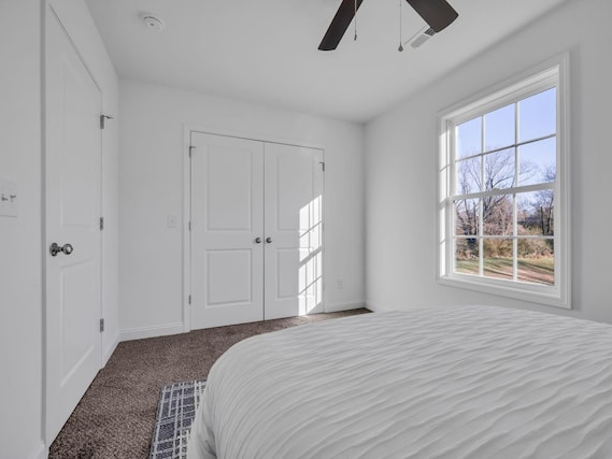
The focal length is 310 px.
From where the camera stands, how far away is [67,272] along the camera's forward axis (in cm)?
166

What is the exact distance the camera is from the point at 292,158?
3.62 meters

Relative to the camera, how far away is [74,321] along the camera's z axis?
5.78ft

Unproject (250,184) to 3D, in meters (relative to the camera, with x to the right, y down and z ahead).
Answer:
(-0.61, -0.49, 3.39)

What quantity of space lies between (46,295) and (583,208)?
2912mm

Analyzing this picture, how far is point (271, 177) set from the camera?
3.50 meters

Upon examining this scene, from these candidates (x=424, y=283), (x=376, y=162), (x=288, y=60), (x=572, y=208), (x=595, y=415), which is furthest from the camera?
(x=376, y=162)

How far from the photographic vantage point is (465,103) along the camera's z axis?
263cm

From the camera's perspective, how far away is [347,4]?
64.2 inches

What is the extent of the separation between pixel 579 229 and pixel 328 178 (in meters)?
2.47

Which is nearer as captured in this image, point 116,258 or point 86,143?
point 86,143

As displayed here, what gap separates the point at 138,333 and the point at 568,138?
3677mm

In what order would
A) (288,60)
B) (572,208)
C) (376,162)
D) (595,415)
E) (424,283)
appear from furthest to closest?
(376,162), (424,283), (288,60), (572,208), (595,415)

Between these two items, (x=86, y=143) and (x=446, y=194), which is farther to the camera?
(x=446, y=194)

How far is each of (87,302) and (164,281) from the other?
105 centimetres

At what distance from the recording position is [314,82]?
296cm

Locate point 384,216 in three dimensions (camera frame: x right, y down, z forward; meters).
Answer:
(0.92, -0.15, 3.65)

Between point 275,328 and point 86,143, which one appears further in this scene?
point 275,328

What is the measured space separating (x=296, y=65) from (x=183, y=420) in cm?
268

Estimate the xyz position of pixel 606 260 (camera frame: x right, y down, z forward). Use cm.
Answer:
(172, 18, 177)

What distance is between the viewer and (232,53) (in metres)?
2.50

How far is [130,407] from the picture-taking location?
1.79 meters

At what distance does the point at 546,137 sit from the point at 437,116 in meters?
0.98
